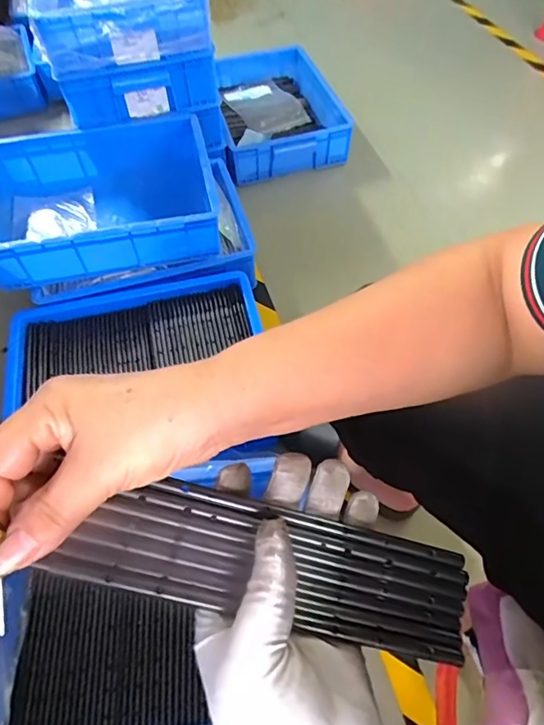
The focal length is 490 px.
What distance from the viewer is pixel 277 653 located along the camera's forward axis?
0.21 meters

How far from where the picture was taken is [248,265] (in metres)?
0.94

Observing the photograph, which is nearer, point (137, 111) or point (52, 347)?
point (52, 347)

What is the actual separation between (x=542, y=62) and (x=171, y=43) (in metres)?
1.44

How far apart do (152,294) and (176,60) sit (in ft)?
1.56

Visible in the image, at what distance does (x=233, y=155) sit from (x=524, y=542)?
1.02 metres

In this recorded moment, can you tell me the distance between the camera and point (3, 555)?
0.22 metres

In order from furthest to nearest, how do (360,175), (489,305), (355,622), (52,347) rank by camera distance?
(360,175)
(52,347)
(489,305)
(355,622)

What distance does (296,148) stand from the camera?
1146 millimetres

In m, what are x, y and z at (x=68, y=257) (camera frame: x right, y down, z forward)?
(-0.353, -0.183, 0.849)

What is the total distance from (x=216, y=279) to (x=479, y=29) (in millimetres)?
1592

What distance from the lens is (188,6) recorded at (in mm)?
865

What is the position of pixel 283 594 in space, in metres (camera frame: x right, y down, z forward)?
(0.005, 0.104, 0.230)

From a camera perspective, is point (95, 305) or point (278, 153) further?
point (278, 153)

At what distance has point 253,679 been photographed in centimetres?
20.9

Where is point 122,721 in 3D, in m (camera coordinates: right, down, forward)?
(-0.184, 0.442, 0.644)

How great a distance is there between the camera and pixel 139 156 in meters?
1.02

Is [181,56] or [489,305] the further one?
[181,56]

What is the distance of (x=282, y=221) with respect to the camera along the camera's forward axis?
1.27 metres

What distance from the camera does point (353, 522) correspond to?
0.907ft

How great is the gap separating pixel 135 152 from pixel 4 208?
0.28 meters

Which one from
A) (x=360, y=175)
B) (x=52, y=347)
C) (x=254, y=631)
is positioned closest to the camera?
(x=254, y=631)

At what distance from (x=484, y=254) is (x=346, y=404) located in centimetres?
12.9
